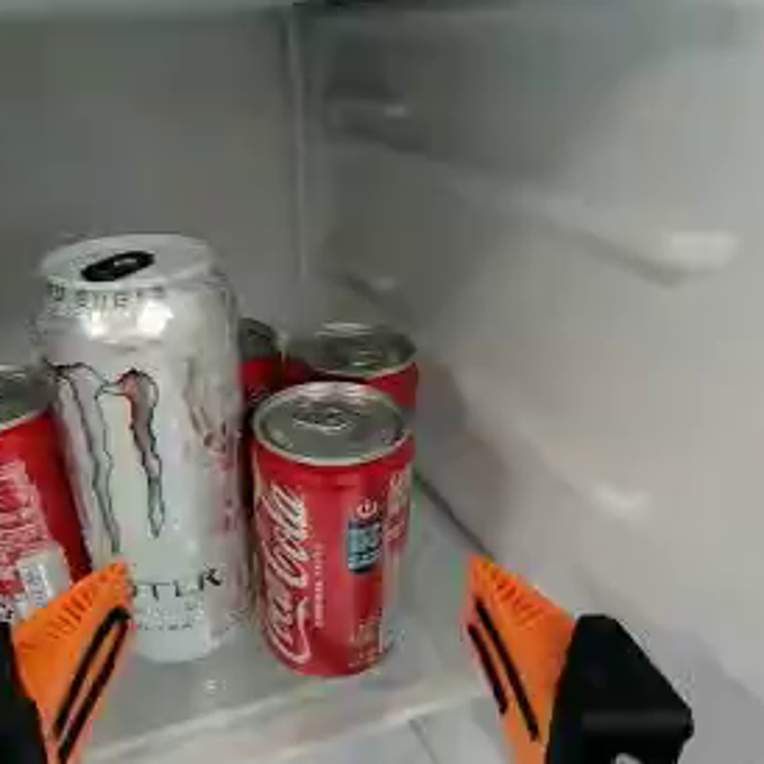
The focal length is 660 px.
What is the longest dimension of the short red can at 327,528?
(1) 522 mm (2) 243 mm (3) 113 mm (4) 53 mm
(3)

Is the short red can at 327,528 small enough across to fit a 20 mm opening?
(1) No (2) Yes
(1)

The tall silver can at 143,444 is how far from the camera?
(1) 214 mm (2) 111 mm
(1)

